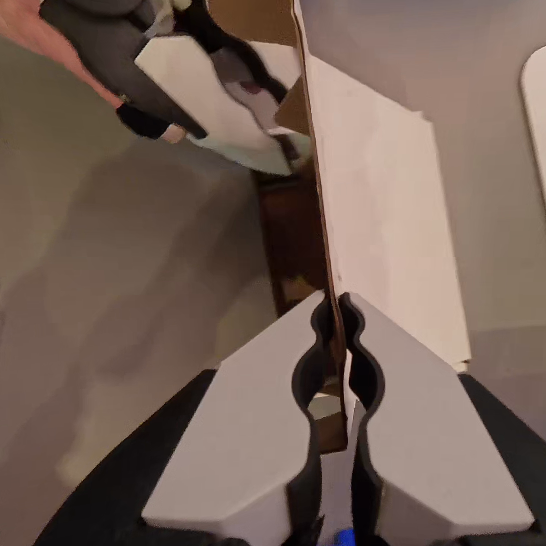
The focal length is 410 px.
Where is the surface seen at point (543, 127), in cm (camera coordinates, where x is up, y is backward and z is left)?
(10.9, -30.0, -20.8)

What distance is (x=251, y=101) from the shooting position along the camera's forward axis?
1.032 feet

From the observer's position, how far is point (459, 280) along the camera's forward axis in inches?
11.23

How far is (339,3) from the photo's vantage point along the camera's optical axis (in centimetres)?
32.4

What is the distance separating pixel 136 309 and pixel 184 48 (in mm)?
156

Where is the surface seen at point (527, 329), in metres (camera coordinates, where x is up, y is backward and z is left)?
(-0.043, -0.276, -0.193)

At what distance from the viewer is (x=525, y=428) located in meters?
0.070

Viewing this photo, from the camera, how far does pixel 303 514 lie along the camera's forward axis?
0.068 metres

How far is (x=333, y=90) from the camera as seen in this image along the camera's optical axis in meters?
0.185

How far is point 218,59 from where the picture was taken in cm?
26.9

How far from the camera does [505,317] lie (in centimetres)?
27.8

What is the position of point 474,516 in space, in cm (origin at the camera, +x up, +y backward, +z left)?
(-3.9, -5.5, -3.2)

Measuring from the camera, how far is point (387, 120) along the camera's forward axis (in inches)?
9.01
